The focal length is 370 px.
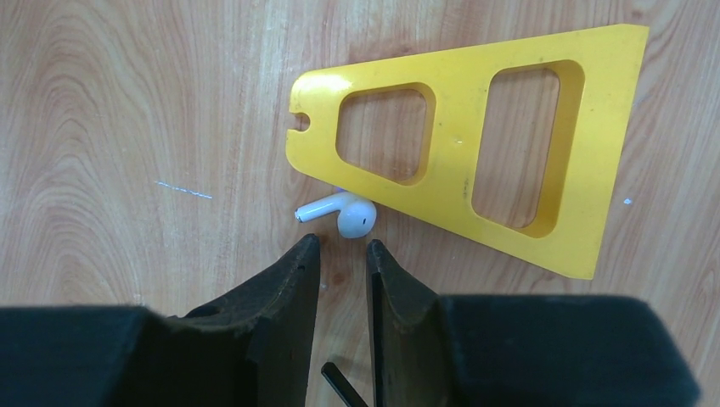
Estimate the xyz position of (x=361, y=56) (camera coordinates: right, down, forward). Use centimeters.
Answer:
(0.2, -5.7, 14.2)

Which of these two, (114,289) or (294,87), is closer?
(294,87)

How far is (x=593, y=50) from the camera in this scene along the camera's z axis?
129mm

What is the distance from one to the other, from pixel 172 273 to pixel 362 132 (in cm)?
9.9

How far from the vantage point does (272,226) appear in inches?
5.96

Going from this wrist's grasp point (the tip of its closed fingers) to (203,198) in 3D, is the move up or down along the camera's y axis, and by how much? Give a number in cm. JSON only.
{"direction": "up", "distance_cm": 1.9}

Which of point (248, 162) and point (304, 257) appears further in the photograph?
point (248, 162)

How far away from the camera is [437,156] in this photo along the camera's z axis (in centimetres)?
13.3

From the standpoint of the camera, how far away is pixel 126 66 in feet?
0.457

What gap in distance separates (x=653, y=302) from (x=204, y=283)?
0.199 m

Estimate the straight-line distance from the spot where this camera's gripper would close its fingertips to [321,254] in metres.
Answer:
0.011

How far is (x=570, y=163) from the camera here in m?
0.136

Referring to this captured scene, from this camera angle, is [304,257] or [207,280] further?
[207,280]

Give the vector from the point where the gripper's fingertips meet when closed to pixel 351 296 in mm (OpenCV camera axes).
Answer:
(4, 23, 8)

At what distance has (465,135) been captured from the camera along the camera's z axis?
0.436 ft

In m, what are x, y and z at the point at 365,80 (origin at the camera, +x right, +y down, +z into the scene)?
(0.003, -0.043, 0.128)

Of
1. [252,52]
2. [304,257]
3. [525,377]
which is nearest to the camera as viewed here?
[525,377]

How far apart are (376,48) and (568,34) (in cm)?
6.9

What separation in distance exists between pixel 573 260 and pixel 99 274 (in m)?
0.194

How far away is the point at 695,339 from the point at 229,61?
238 millimetres

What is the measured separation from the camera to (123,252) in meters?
0.151

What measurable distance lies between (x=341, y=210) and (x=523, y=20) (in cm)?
10.3

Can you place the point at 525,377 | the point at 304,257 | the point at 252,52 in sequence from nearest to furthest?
the point at 525,377
the point at 304,257
the point at 252,52

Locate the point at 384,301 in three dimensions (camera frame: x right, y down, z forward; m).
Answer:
(0.007, 0.023, 0.085)

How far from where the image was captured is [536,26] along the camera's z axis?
0.466 feet

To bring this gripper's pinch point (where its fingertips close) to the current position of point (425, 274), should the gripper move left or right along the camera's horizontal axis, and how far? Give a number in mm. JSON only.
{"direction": "right", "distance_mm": 36}

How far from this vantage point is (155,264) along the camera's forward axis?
0.499 feet
